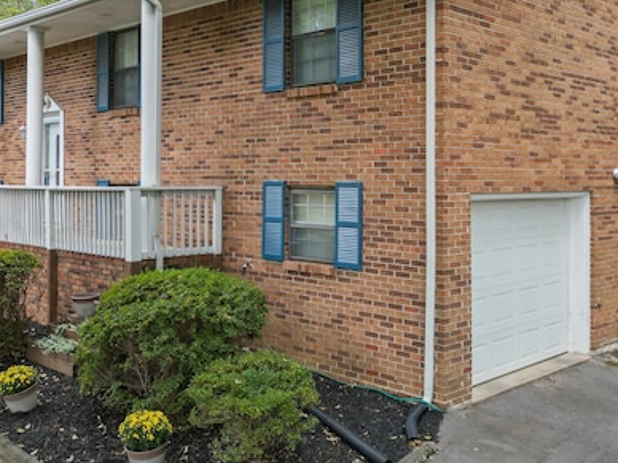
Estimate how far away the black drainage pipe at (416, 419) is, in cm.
591.0
